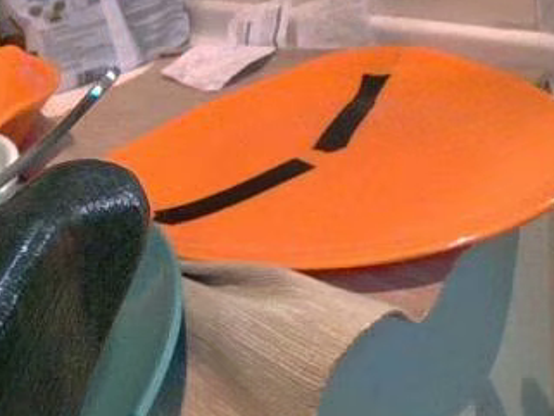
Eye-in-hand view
the depth at the surface at (418, 235)? [cm] Number only. Answer: 27.2
What's the camera depth reading for the surface at (390, 145)? [cm] Number only. Answer: 34.8
What is the direct line distance between the surface at (390, 145) and the surface at (333, 285)? [cm] Number only. Answer: 10.9
distance from the surface at (418, 235) to the surface at (95, 9)? [cm] Number only. Answer: 39.1
Which is nearer to the camera, would you say: the surface at (95, 9) or the surface at (333, 285)? Answer: surface at (333, 285)
Tell me the distance between the surface at (377, 109) and the surface at (251, 182). [cm] Number only. Answer: 9.3
What's the depth to the surface at (251, 182)? [cm] Number only. Answer: 34.3
